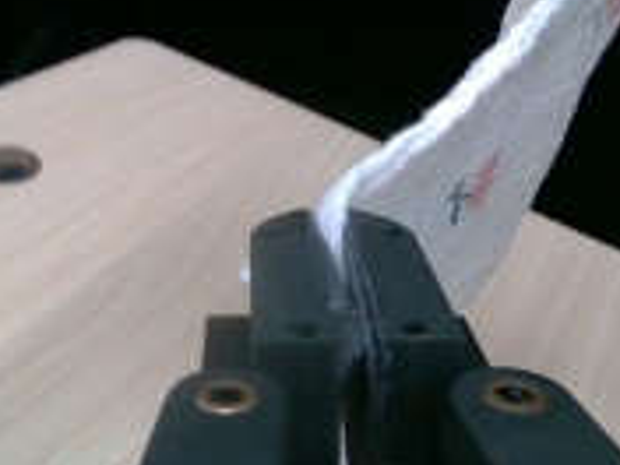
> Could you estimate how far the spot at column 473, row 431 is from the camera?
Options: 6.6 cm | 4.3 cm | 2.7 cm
6.6 cm
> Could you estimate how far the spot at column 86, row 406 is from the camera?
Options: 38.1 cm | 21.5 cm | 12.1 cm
38.1 cm
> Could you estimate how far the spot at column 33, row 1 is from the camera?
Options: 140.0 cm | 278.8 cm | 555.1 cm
140.0 cm
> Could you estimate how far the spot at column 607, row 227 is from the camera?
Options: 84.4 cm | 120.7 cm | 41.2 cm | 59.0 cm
120.7 cm
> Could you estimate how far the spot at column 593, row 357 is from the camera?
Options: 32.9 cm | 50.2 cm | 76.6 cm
50.2 cm
